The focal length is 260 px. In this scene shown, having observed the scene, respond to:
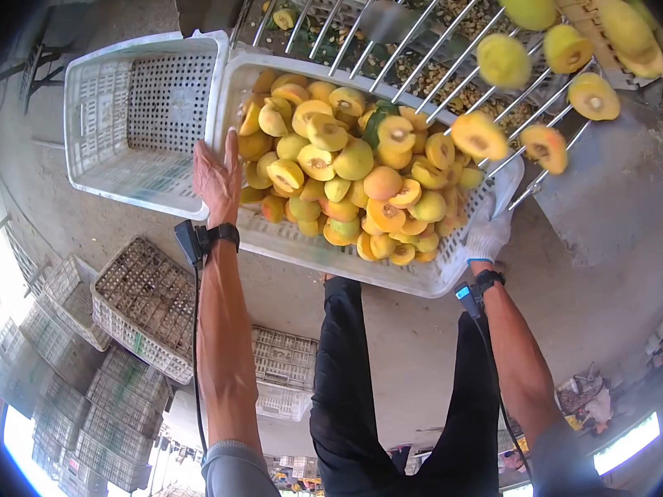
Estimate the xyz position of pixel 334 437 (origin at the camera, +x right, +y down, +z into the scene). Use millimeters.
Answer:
(2, 361, 391)

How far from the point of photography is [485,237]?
1.288 ft

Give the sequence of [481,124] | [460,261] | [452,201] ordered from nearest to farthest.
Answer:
[481,124] < [452,201] < [460,261]

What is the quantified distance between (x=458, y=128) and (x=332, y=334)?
1.782 ft

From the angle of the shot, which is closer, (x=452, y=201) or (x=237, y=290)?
(x=237, y=290)

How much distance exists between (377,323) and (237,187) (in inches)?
41.61

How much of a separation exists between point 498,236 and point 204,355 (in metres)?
0.487

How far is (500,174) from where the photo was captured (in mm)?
385

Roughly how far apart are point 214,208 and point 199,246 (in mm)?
79

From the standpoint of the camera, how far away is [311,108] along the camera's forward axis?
0.331 m

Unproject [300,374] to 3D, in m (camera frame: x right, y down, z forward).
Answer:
(-0.132, 0.517, 0.955)

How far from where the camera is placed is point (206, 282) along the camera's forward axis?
30.4 centimetres

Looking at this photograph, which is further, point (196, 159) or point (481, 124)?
point (196, 159)

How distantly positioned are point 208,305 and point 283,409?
3.909 ft

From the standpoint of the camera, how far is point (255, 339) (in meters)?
1.018

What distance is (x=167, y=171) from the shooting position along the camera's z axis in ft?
1.787

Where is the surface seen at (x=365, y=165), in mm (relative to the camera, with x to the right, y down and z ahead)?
(49, -120, 355)

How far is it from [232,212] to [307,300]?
0.647m

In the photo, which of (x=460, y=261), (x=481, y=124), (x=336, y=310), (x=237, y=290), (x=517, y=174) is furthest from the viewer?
(x=336, y=310)

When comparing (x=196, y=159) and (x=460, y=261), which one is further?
(x=460, y=261)

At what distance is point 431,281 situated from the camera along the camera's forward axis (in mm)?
544

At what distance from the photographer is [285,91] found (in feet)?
1.121

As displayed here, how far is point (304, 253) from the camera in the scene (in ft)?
1.652
